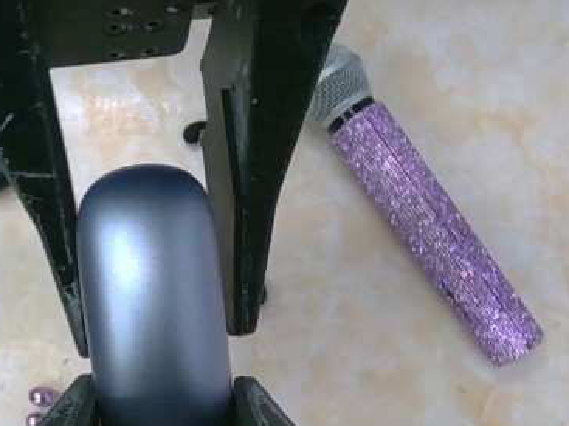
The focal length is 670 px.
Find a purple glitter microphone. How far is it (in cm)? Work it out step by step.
Position in the image: (374, 146)
Edge pixels: (391, 223), (443, 189)
Size in pixels = sqrt((443 - 391)^2 + (223 - 189)^2) = 62 px
Physical size ≈ 3.8 cm
Distance from the camera = focal length * physical size / size in pixels = 670 * 3.8 / 62 = 41.1 cm
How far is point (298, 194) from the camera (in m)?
0.459
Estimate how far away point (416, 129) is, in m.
0.464
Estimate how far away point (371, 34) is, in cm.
47.3
